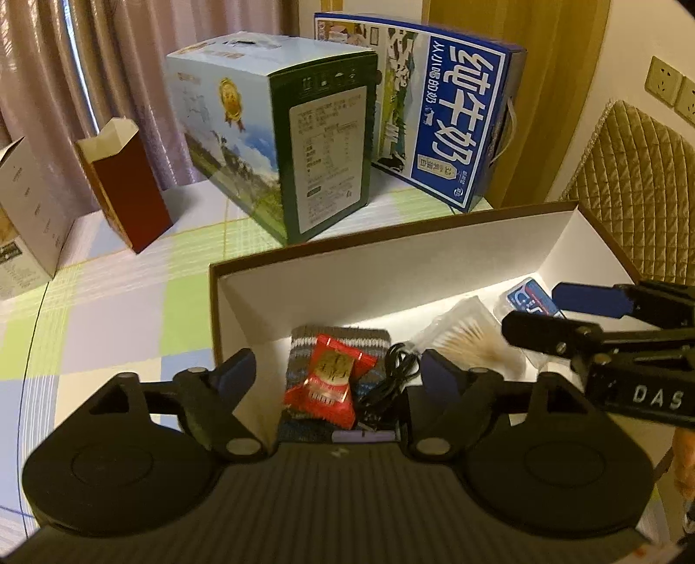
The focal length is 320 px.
Operator: What's the distance from my viewpoint to the point at 177,260 (cm)? Leave out the unit.
Robot: 35.7
Operator: Is the point at 269,156 located more distant from the camera compared to the point at 311,33? Yes or no?
Robot: no
Operator: How far back from the lens is the point at 111,112 (cm)? Leave out the unit.
Robot: 87.0
Operator: Is the point at 538,404 nearer to the camera than the point at 539,207, or the other way round?
Robot: point at 538,404
Operator: I'm wondering how far the point at 111,112 is from the point at 311,33. I need it in cm. Leave out the unit.
Robot: 77.9
Operator: Work out how far the point at 388,213 is from the camera's viewpoint. I need it in cm. Leave out the unit.
Robot: 41.0
Operator: What is the direct line distance between the point at 539,207 and the point at 388,213 (cm)? Leave out the unit.
Robot: 20.1
